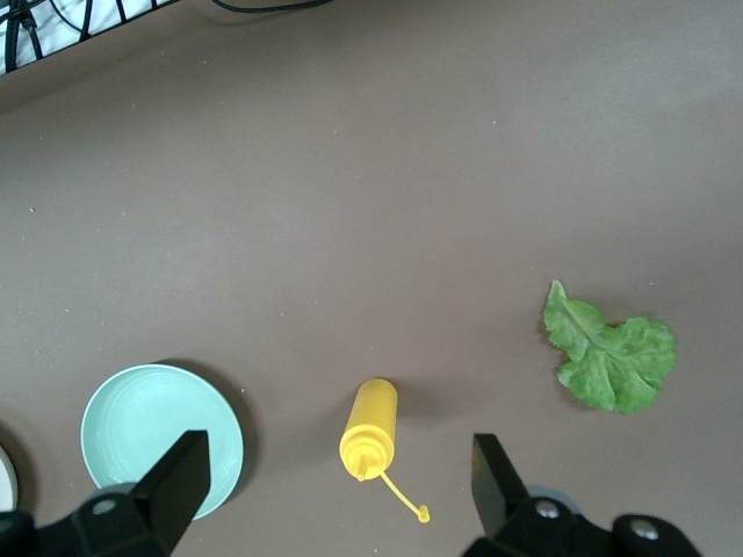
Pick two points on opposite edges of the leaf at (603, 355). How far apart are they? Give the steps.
Physical size ≈ 13.3 cm
Edges: (550, 334), (663, 379)
Size in pixels = sqrt((663 - 550)^2 + (379 - 334)^2) = 122 px
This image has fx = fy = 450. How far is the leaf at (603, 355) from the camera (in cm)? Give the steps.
Distance = focal length * physical size / size in pixels = 450 * 13.3 / 122 = 49.1 cm
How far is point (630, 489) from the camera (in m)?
0.51
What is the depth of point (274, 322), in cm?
52.4
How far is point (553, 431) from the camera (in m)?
0.51
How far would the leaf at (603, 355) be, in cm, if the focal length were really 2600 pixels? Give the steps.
Distance = focal length * physical size / size in pixels = 2600 * 13.3 / 122 = 283.4 cm
